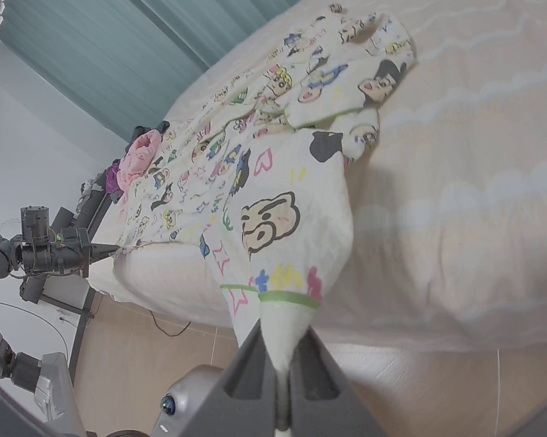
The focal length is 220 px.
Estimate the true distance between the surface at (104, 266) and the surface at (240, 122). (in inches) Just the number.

21.8

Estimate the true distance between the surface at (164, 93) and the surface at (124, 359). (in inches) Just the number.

87.4

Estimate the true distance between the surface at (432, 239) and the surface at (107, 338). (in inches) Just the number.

81.5

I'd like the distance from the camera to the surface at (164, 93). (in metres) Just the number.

1.796

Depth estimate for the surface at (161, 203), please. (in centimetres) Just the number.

36.5

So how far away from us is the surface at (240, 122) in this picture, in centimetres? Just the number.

30.4

